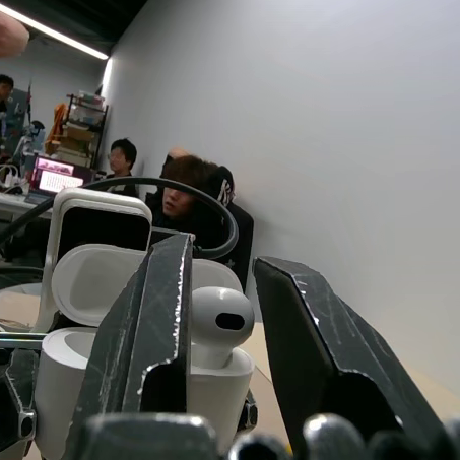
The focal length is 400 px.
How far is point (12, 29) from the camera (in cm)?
72.3
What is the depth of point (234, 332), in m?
0.12
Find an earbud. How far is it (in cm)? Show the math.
Pixel: (219, 322)
Edges: (222, 287), (222, 367)
Size in pixels = 367 - 287 = 80 px
True size: about 2.5 cm
Depth = focal length * true size / size in pixels = 400 * 2.5 / 80 = 12.5 cm
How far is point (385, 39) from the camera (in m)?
1.01
